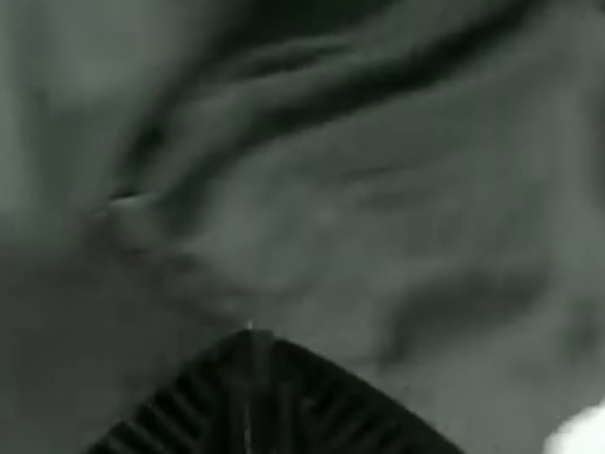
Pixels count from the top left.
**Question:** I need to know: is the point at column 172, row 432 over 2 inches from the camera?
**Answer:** Yes.

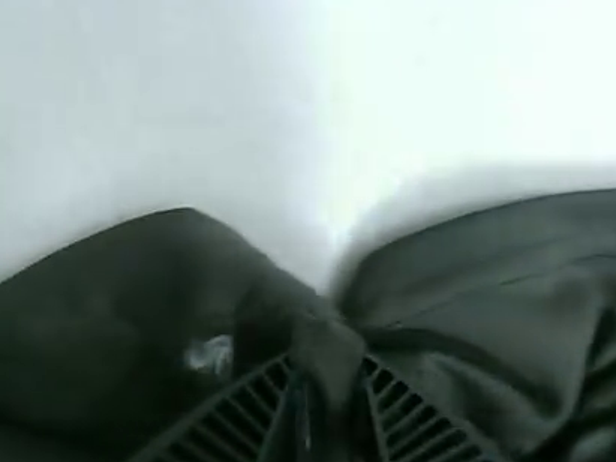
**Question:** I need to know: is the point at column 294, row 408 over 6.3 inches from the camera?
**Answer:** No.

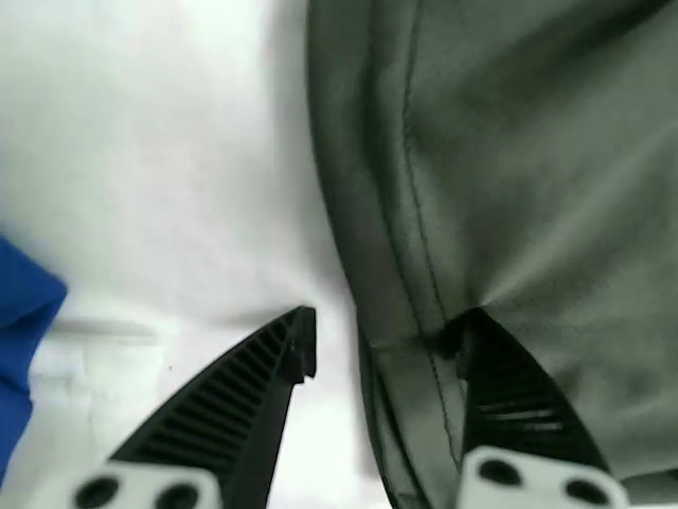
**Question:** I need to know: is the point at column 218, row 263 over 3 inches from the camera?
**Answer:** Yes.

